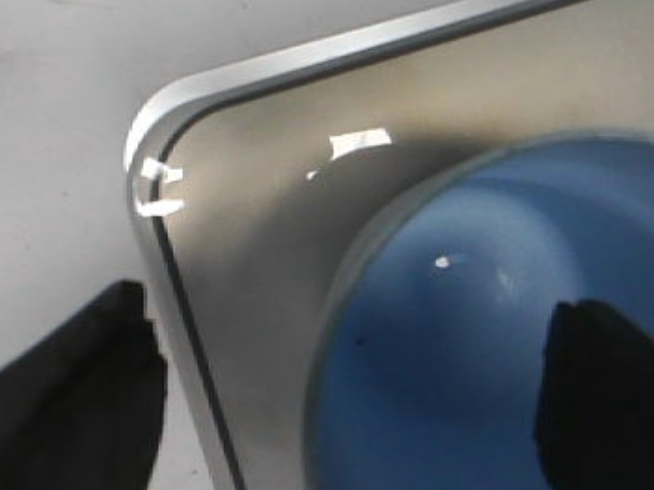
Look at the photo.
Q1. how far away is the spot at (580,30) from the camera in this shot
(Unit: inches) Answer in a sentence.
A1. From where the picture was taken, the spot at (580,30) is about 7.6 in away.

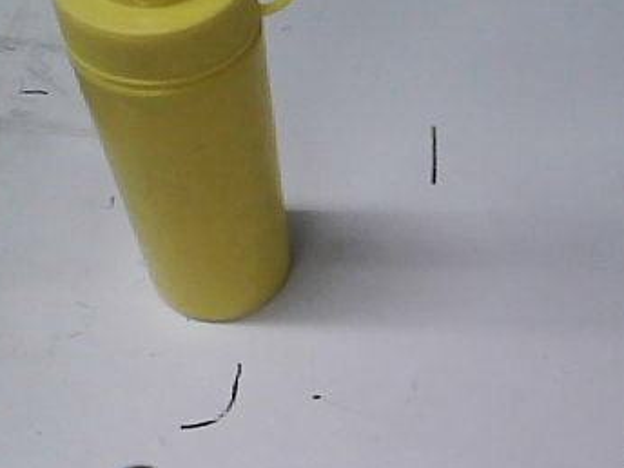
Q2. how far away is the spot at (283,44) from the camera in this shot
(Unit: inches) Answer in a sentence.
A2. From where the picture was taken, the spot at (283,44) is about 19.6 in away.

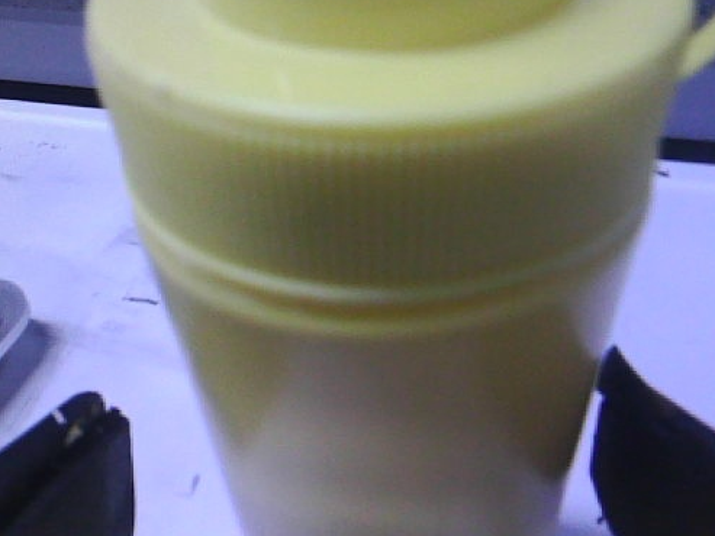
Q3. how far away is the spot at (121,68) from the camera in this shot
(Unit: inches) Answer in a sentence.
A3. From where the picture was taken, the spot at (121,68) is about 3.3 in away.

